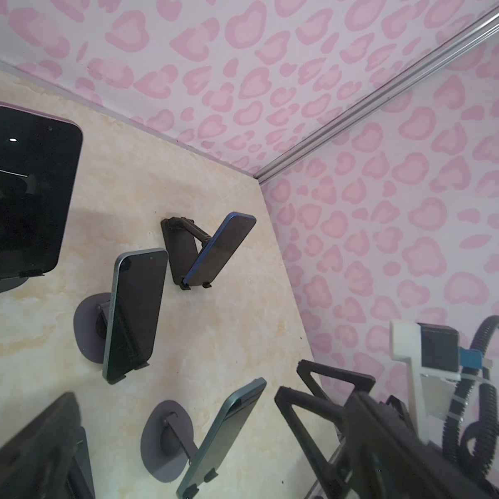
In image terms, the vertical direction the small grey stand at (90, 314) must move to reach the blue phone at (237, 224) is up.
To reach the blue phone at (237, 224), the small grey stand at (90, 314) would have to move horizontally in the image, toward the right.
